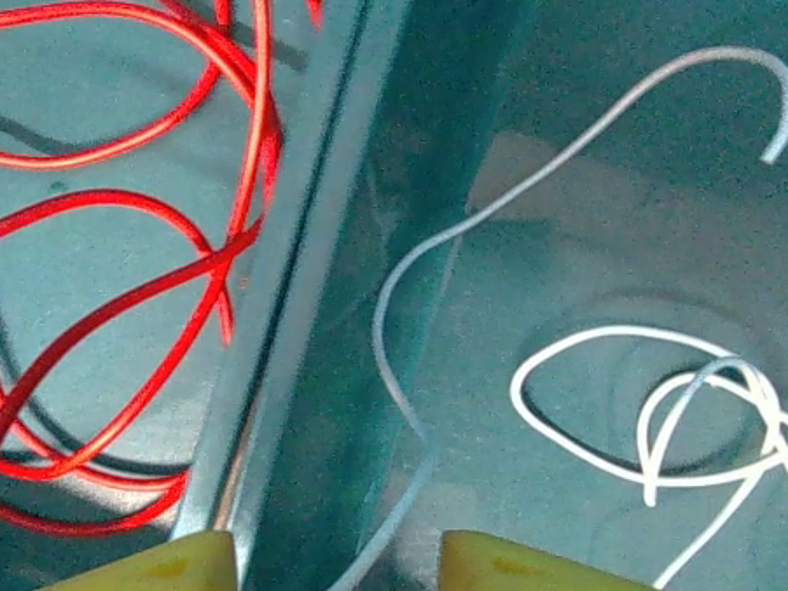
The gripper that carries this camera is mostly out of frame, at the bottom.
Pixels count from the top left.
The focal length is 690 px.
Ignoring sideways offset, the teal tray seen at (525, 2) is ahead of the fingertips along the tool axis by 9 centimetres.
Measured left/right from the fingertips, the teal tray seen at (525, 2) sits 4 centimetres right.
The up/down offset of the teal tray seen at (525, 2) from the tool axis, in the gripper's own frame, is 7 centimetres up.
